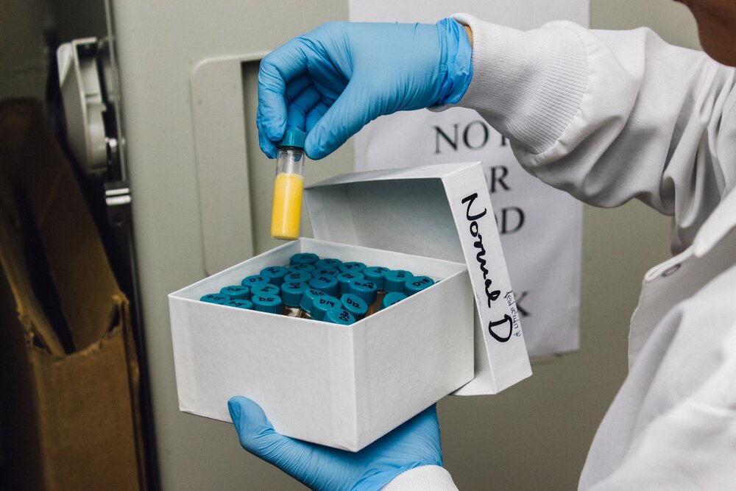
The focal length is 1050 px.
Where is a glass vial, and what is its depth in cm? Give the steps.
Position in the image: (288, 185)
Opposite edges: (282, 238), (294, 129)
Span in pixels = sqrt((294 - 282)**2 + (238 - 129)**2) = 110 px
Real span ~ 5.8 cm
Distance = focal length * real span / span in pixels = 1050 * 5.8 / 110 = 55.4 cm
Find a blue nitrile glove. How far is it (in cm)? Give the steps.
Position in the image: (358, 79)
Opposite edges: (259, 107), (469, 46)
Span in pixels = sqrt((469 - 259)**2 + (107 - 46)**2) = 219 px
Real span ~ 12.3 cm
Distance = focal length * real span / span in pixels = 1050 * 12.3 / 219 = 59.0 cm
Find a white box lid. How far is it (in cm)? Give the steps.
Position in the image: (439, 235)
Opposite edges: (364, 173), (530, 374)
Span in pixels = sqrt((530 - 364)**2 + (374 - 173)**2) = 261 px
Real span ~ 14.6 cm
Distance = focal length * real span / span in pixels = 1050 * 14.6 / 261 = 58.7 cm
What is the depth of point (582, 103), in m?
0.585
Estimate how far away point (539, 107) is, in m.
0.596
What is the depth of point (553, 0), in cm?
72.0
